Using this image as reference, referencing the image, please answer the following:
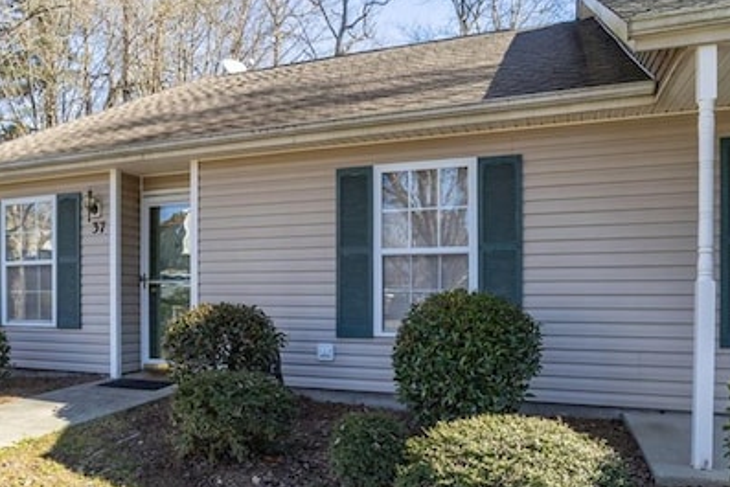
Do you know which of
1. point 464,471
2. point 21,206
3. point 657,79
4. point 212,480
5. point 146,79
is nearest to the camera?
point 464,471

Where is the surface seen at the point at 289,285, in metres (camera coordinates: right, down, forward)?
(-0.77, 0.43, 6.32)

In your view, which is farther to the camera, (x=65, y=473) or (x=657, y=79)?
(x=657, y=79)

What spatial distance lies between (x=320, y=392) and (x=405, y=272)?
1.43 meters

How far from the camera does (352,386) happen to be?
6.02m

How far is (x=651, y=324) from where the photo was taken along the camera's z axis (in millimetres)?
5406

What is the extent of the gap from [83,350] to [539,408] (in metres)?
5.08

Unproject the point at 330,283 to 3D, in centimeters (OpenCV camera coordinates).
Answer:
(-36, 40, 616)

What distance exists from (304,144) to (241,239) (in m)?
1.29

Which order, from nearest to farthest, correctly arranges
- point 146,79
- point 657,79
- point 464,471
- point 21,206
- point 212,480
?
point 464,471 < point 212,480 < point 657,79 < point 21,206 < point 146,79

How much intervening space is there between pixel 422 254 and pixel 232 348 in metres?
1.92

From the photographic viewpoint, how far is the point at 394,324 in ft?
19.6

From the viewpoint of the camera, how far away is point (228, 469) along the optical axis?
410cm

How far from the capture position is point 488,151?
5.72m

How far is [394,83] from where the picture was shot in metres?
6.79

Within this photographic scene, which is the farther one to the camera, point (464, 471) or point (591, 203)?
point (591, 203)

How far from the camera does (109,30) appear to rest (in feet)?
50.7

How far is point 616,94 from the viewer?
4909mm

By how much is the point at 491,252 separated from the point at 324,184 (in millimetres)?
1726

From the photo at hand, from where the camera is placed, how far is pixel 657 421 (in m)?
5.08

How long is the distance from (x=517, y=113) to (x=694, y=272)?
188 centimetres

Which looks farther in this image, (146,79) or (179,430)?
(146,79)

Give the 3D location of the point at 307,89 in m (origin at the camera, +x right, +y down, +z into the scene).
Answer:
(-0.68, -1.79, 7.38)
